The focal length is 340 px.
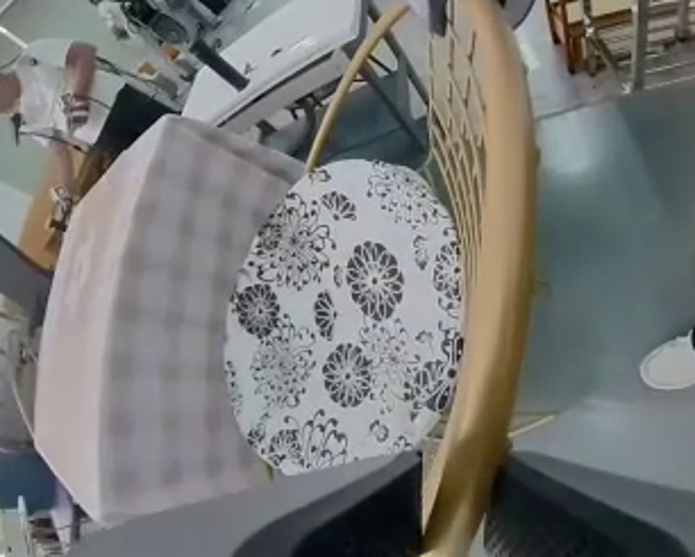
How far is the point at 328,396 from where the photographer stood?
416mm

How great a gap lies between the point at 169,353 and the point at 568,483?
0.55 metres

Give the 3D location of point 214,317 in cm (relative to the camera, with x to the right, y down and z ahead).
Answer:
(-22.0, 6.2, 58.0)

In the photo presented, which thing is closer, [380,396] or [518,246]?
[518,246]

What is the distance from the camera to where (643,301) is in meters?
0.57

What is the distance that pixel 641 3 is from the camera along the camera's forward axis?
472mm

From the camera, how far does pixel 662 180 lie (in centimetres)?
60.4

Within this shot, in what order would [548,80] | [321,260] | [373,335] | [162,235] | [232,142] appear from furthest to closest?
[548,80], [232,142], [162,235], [321,260], [373,335]

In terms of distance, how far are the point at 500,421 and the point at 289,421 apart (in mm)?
390

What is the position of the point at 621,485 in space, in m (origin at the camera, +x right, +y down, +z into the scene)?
(0.063, 0.052, 0.058)

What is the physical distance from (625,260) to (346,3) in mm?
966

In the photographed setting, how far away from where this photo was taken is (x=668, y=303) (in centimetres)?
53.2

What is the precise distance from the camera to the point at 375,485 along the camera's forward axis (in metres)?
0.08

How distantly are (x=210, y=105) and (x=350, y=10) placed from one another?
50.0cm

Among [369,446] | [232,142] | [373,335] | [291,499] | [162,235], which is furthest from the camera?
[232,142]

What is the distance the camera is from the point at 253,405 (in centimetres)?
47.5

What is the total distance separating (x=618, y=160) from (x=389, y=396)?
33.79 inches

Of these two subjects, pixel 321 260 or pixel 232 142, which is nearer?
pixel 321 260

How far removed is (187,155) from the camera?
0.58 meters

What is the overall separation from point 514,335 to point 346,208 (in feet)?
1.21

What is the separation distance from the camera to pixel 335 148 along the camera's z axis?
113.3 cm

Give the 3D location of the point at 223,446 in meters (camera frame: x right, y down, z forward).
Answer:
(-0.209, 0.264, 0.535)

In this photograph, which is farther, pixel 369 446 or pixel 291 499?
pixel 369 446
